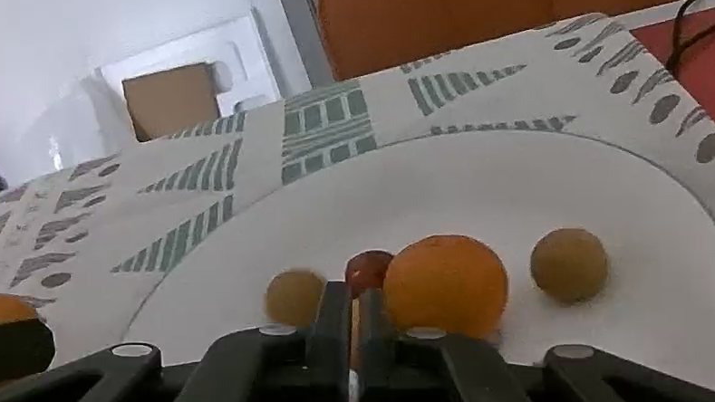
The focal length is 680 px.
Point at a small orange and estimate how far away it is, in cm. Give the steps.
Position in the image: (447, 282)
Edges: (386, 277), (508, 291)
Apparent size = sqrt((508 - 386)**2 + (291 - 277)**2) = 123 px
Actual size ~ 4.1 cm
Distance from the camera = focal length * actual size / apparent size = 680 * 4.1 / 123 = 22.7 cm
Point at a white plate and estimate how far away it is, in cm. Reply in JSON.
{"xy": [668, 310], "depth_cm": 18.9}
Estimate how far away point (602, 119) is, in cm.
33.4
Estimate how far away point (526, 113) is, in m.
0.364
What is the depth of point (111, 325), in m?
0.304
